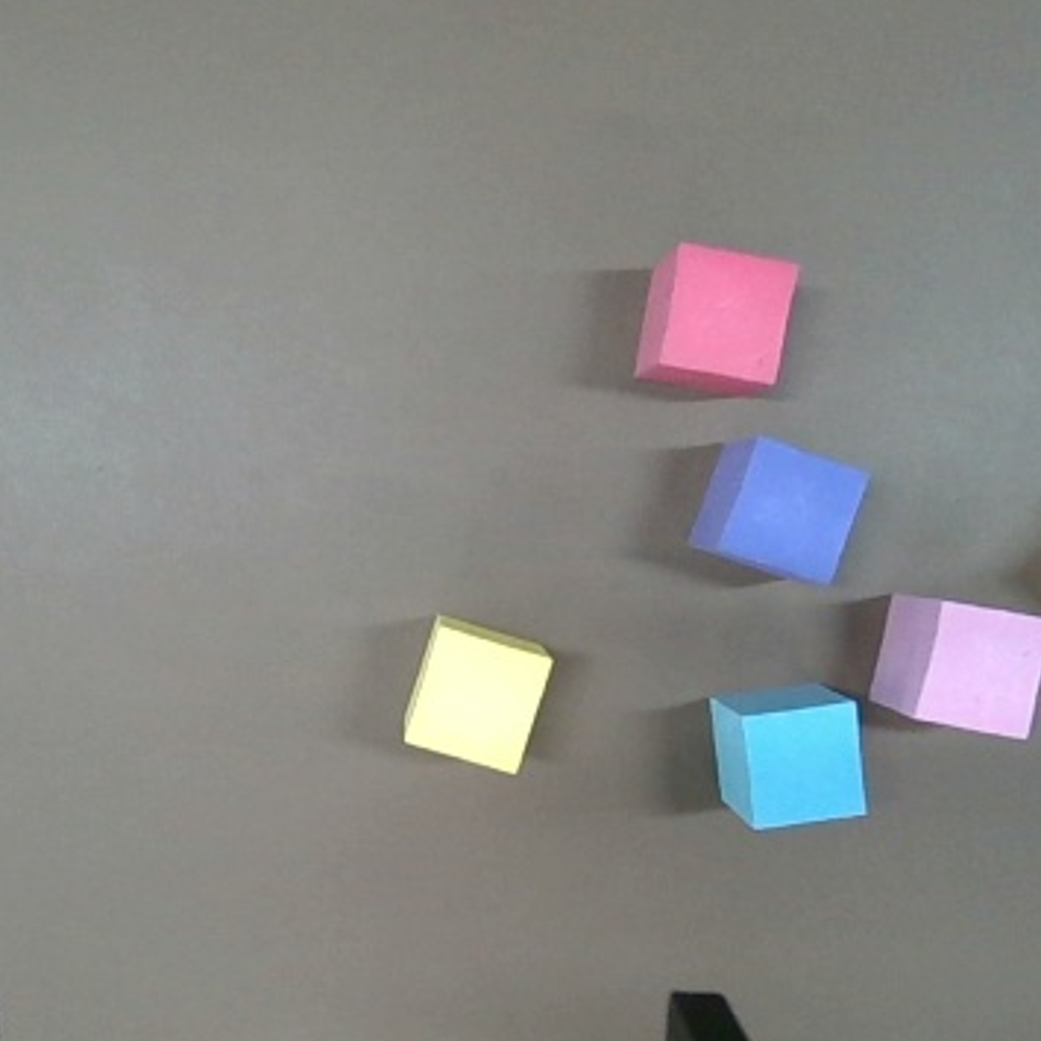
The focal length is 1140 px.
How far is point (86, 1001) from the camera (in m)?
0.658
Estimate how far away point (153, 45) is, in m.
0.601
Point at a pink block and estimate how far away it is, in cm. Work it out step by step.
Location: (716, 321)
Edges: (704, 388), (729, 253)
Span in pixels = √((729 - 704)² + (388 - 253)²) = 137 px
True span ≈ 6.6 cm
Distance from the camera = focal length · true span / span in pixels = 1140 · 6.6 / 137 = 54.9 cm
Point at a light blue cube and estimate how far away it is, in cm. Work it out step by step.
Location: (787, 746)
Edges: (720, 765), (860, 747)
Span in pixels = √((860 - 720)² + (765 - 747)²) = 141 px
True span ≈ 7.1 cm
Distance from the camera = focal length · true span / span in pixels = 1140 · 7.1 / 141 = 57.4 cm
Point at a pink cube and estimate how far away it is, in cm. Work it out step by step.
Location: (963, 667)
Edges: (950, 726), (973, 605)
Span in pixels = √((973 - 950)² + (726 - 605)²) = 123 px
True span ≈ 6.3 cm
Distance from the camera = focal length · true span / span in pixels = 1140 · 6.3 / 123 = 58.4 cm
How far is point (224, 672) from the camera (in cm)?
63.7
